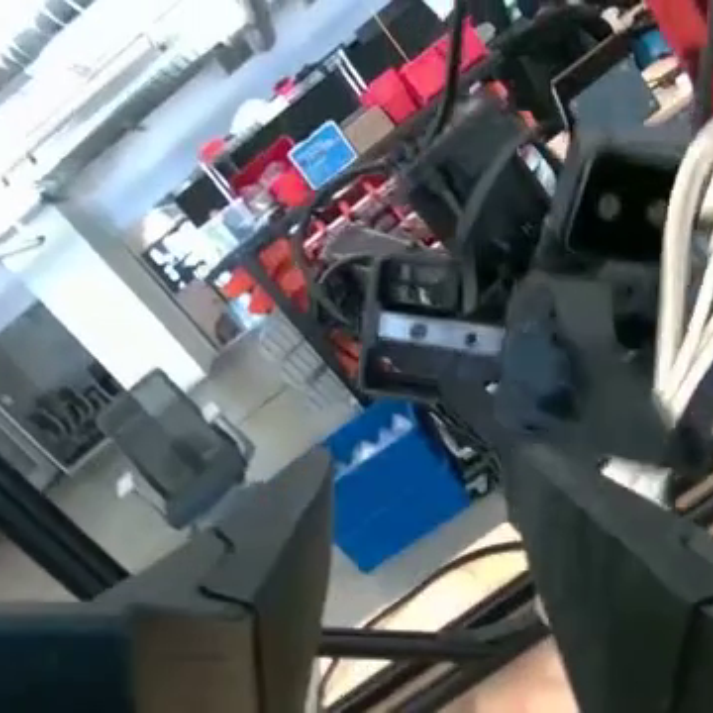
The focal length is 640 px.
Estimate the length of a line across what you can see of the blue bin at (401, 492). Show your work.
Actual size ~ 54.0 cm
Edge pixels: (343, 426), (418, 538)
Apparent size = sqrt((418 - 343)**2 + (538 - 426)**2) = 135 px
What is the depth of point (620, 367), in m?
0.19
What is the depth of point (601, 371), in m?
0.20
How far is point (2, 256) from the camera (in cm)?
488.6
